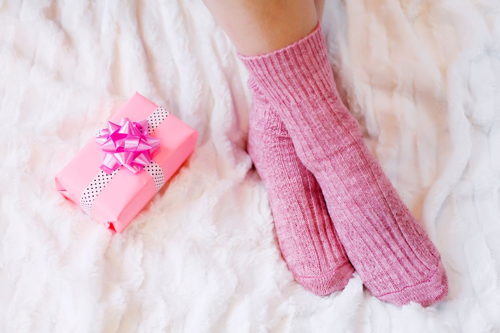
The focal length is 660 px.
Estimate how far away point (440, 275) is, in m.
0.737
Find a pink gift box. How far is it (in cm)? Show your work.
Location: (124, 180)
Opposite edges: (77, 204), (182, 122)
Apparent span = sqrt((182 - 77)^2 + (204 - 122)^2) = 133 px
Physical span: about 15.5 cm
Depth = focal length * physical span / apparent span = 660 * 15.5 / 133 = 76.9 cm
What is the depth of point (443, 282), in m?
0.738
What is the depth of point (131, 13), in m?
0.864
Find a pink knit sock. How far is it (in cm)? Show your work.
Location: (349, 175)
Opposite edges: (279, 50), (423, 305)
Apparent span = sqrt((423 - 279)^2 + (305 - 50)^2) = 293 px
Physical span: about 33.0 cm
Depth = focal length * physical span / apparent span = 660 * 33.0 / 293 = 74.3 cm
